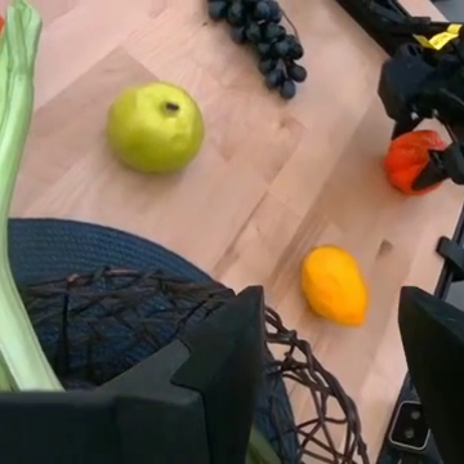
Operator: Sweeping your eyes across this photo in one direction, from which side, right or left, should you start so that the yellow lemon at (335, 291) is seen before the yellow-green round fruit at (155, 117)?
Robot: right
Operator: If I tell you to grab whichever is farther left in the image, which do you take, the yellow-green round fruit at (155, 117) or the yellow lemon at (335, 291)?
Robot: the yellow-green round fruit
